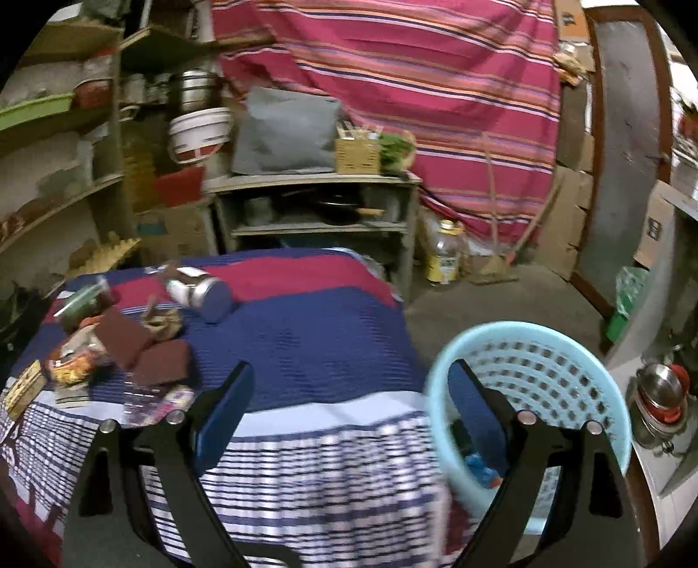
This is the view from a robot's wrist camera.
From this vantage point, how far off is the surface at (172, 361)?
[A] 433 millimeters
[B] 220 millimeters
[B] 220 millimeters
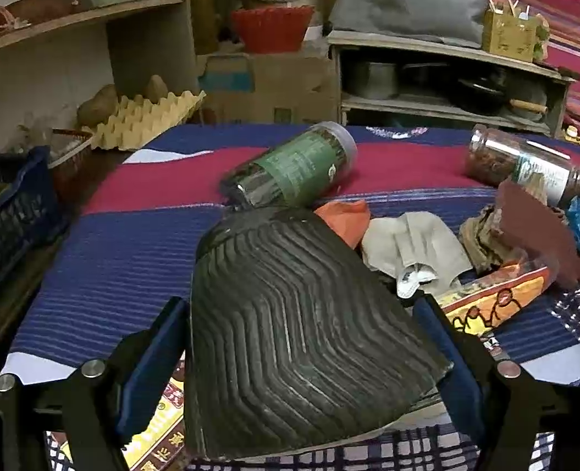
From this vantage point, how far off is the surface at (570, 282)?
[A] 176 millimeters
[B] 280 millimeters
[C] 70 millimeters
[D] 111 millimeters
[A] 176 millimeters
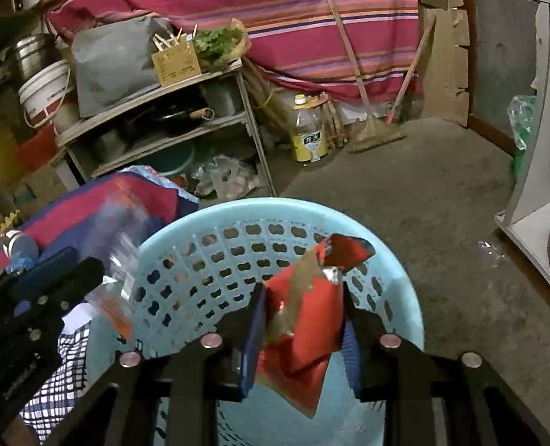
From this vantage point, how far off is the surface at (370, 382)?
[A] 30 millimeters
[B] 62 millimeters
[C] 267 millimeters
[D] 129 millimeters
[B] 62 millimeters
